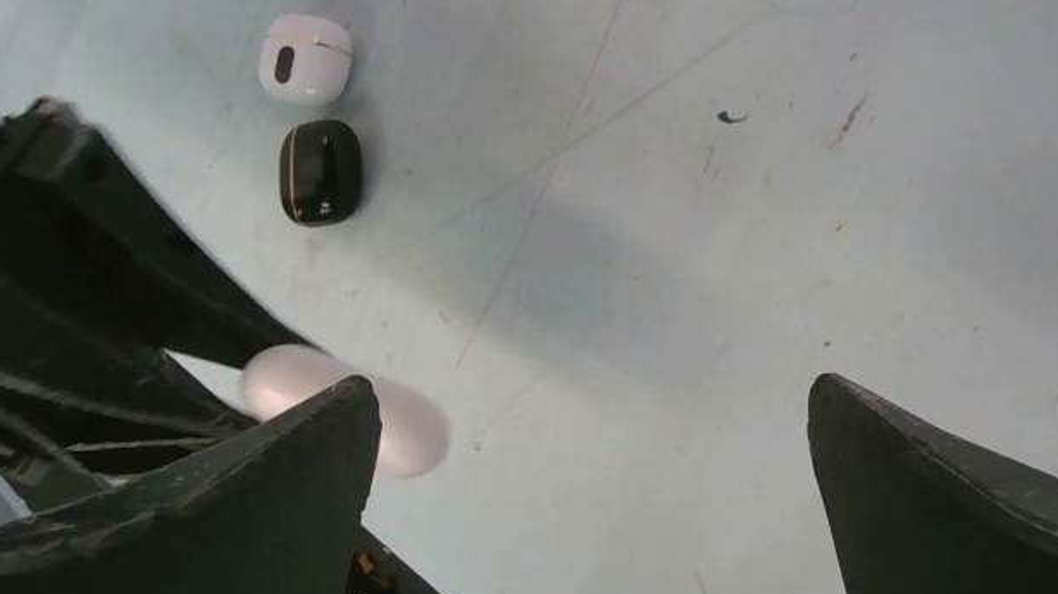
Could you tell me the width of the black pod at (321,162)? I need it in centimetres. Approximately 4.1 cm.
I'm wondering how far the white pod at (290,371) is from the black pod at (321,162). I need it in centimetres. 17.2 cm or so.
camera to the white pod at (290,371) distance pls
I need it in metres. Approximately 0.225 m.
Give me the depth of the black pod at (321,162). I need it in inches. 14.4 in, roughly.
